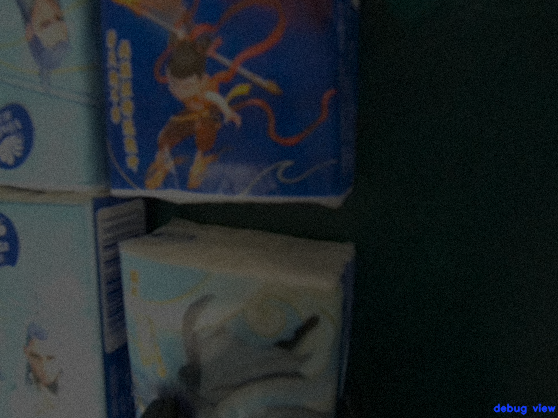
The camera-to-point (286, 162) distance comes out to 7 cm.
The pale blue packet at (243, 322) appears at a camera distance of 8 cm.
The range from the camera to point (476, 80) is 9 cm.
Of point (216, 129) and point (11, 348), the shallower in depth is point (216, 129).
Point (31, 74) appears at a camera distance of 8 cm.
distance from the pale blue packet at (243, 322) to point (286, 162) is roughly 3 cm
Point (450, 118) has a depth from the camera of 9 cm.
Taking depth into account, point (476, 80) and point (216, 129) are 6 cm apart.
